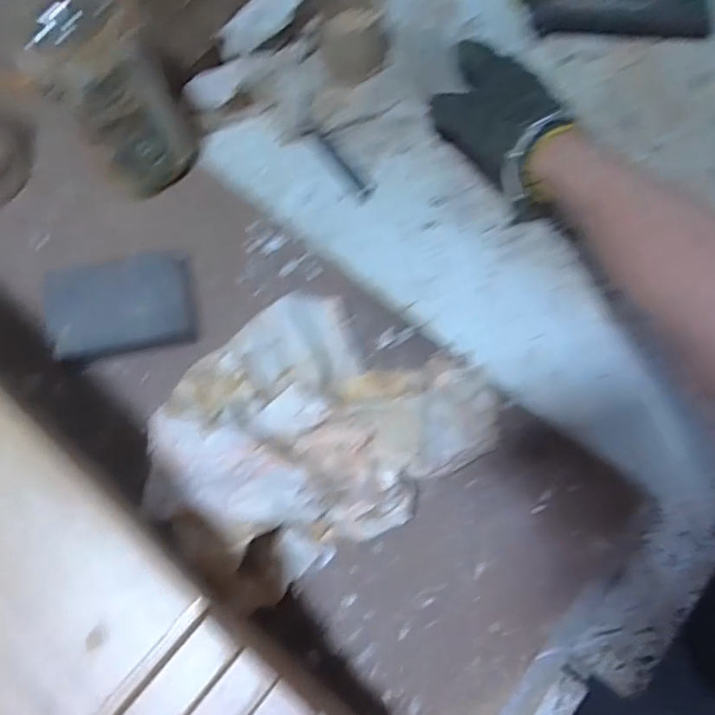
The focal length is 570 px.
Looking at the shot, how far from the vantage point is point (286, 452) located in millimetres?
360

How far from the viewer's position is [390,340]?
0.431 meters

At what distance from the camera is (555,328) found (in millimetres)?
454

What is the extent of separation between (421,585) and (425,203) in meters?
0.306

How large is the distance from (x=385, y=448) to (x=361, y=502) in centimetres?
3.9

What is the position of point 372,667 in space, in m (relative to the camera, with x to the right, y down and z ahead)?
(0.010, 0.196, 0.359)

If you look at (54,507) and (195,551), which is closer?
(54,507)

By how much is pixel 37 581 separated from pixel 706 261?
349mm

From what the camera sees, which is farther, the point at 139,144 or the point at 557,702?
the point at 139,144

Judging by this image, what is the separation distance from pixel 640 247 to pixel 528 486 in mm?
177

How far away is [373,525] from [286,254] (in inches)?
8.74

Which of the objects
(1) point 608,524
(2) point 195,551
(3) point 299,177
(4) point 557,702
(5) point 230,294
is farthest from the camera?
(3) point 299,177

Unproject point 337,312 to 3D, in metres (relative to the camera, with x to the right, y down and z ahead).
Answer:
(-0.015, -0.034, 0.427)

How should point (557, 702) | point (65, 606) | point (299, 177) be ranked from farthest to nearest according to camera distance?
point (299, 177) → point (557, 702) → point (65, 606)

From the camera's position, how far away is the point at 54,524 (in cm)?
23.9

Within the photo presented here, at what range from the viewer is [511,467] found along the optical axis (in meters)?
0.408

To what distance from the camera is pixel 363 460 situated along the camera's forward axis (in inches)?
14.50

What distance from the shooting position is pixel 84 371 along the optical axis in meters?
0.424

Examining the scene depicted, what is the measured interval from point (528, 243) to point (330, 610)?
1.063 feet

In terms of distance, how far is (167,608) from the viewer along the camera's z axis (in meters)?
0.230

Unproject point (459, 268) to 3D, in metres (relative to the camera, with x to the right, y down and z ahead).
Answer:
(0.085, -0.074, 0.474)

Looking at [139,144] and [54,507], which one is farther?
[139,144]

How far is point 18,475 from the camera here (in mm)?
246
